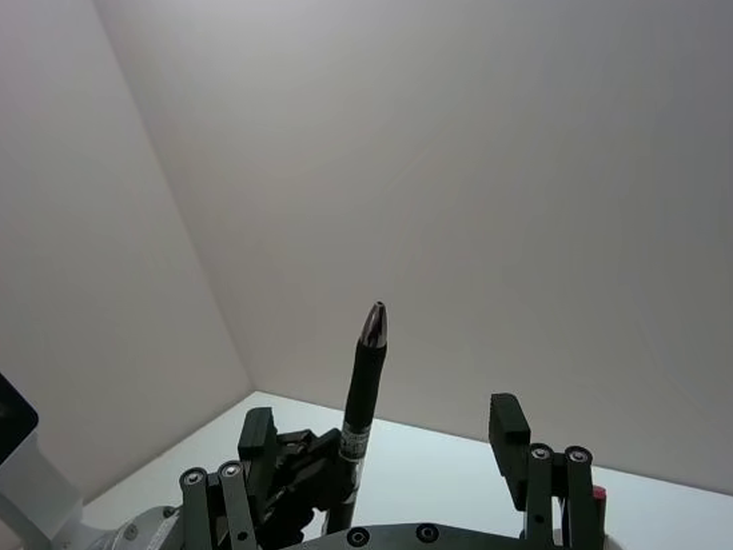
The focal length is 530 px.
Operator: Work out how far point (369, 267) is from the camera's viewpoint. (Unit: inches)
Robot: 28 in
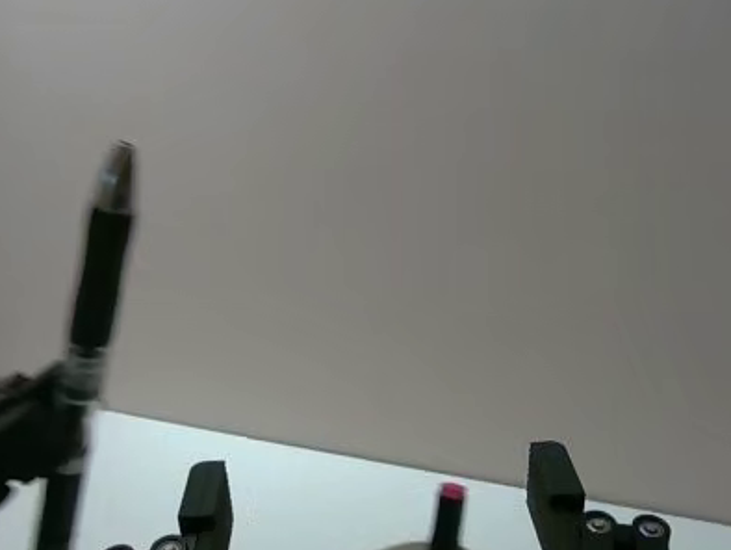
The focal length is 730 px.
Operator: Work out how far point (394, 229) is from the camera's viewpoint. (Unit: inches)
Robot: 21 in
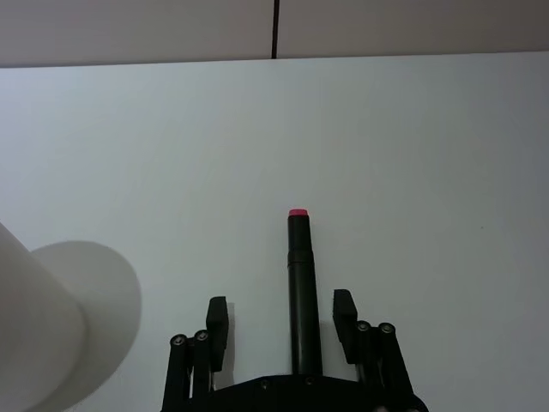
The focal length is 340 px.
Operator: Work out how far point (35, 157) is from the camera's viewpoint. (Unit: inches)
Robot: 10 in
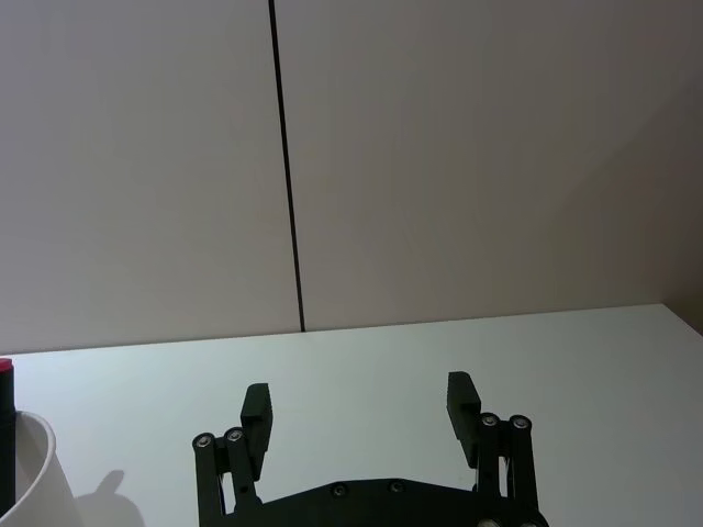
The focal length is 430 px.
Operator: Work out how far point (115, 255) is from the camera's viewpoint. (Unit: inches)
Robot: 17 in
